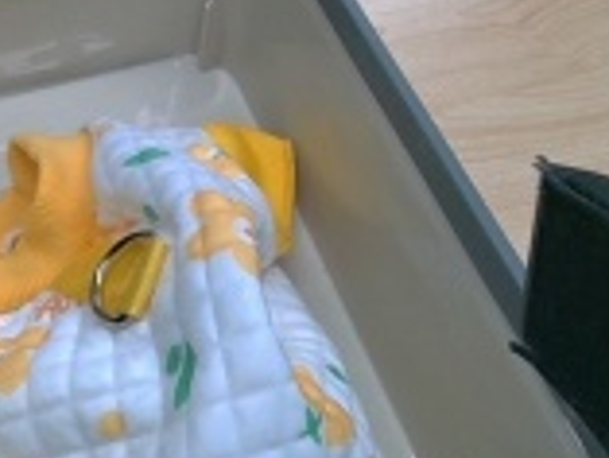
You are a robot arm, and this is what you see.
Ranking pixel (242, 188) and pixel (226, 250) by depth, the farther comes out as pixel (242, 188).
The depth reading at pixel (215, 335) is 183 millimeters.
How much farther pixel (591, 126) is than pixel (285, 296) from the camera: 125 millimeters.
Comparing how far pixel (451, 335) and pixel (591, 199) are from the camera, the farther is pixel (451, 335).
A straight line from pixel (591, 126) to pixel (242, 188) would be 196 millimeters long.
